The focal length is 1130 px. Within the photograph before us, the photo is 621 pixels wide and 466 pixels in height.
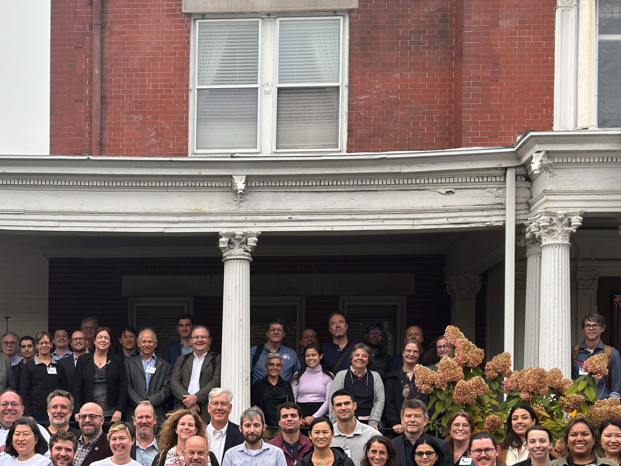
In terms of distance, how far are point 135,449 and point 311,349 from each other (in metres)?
3.00

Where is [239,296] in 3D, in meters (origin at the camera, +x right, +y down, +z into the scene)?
(-0.78, 0.69, 12.36)

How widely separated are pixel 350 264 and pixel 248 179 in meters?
3.94

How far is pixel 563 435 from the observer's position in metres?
8.71

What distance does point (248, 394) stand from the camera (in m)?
12.1

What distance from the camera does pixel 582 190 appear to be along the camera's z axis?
12.2 metres

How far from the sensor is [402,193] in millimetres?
12604

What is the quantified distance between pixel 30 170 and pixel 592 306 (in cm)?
755

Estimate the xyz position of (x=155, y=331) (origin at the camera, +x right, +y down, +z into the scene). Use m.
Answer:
(-2.17, 1.39, 15.69)

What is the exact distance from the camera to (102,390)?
11.3 meters

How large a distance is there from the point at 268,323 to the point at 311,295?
2.81 feet

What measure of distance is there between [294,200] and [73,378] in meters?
3.14

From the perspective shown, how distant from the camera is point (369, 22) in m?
15.9

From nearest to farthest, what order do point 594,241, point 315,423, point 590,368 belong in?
point 315,423 < point 590,368 < point 594,241

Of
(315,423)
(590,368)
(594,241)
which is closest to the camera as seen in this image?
(315,423)

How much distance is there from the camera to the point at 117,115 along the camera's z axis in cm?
1555

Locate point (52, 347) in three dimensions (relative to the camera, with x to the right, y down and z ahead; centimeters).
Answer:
(-281, 125, 1208)

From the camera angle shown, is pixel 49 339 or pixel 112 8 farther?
pixel 112 8

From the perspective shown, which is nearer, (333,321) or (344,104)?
(333,321)

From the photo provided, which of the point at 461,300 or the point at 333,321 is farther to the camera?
the point at 461,300

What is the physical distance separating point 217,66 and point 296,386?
19.7 ft

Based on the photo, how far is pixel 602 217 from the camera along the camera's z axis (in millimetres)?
12987

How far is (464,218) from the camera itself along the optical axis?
1258 cm
